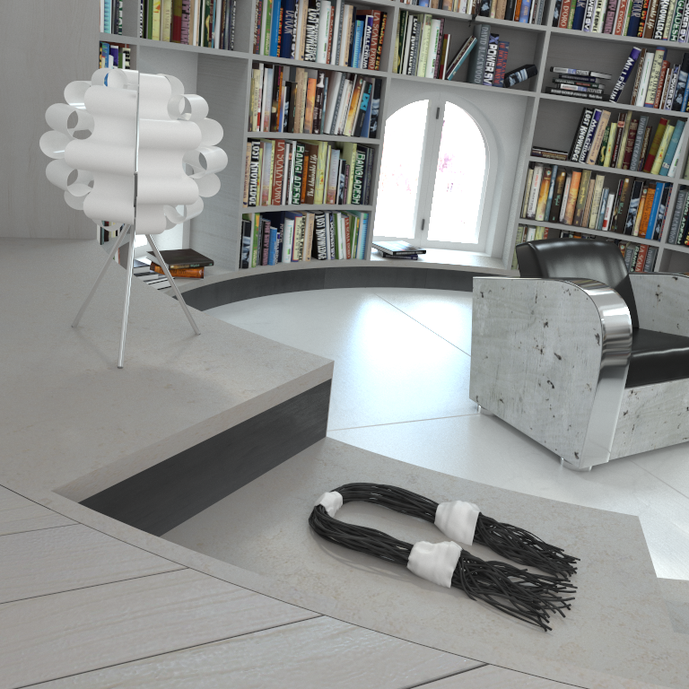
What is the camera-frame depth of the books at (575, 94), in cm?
496.2
